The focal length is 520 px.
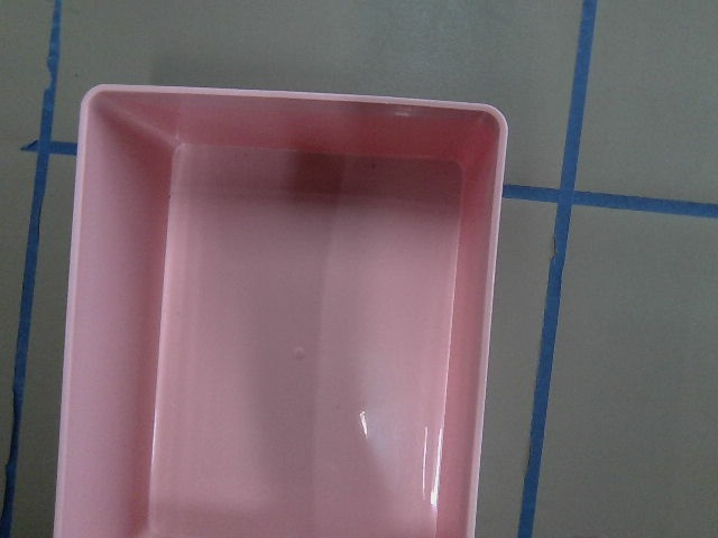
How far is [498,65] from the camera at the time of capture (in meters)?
0.382

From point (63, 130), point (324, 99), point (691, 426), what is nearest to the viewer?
point (324, 99)

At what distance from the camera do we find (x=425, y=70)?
1.266 feet

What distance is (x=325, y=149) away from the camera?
38.2 cm

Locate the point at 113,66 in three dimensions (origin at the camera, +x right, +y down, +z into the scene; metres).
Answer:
(-0.193, -0.157, 0.406)

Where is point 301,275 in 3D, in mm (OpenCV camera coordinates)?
(-45, 6, 391)

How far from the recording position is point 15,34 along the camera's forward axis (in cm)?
41.3

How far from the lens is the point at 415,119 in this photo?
30.9cm

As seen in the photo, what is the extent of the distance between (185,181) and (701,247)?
0.383 metres

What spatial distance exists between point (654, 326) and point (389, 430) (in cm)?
20.6

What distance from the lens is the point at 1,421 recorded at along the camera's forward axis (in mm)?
416

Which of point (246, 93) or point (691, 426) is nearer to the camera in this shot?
point (246, 93)

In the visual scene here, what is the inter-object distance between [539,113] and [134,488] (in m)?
0.406

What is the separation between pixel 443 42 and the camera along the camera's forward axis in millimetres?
385

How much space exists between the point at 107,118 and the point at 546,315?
324mm

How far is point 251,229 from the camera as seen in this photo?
39.4cm

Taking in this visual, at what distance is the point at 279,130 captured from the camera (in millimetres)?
349

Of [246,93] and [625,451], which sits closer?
[246,93]

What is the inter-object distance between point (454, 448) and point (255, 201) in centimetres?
22.7

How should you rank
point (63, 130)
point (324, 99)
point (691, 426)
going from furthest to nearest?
point (63, 130) > point (691, 426) > point (324, 99)

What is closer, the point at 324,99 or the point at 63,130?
the point at 324,99

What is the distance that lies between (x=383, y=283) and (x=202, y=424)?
0.578 feet

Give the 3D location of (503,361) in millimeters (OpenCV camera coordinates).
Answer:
(105, 69, 382)
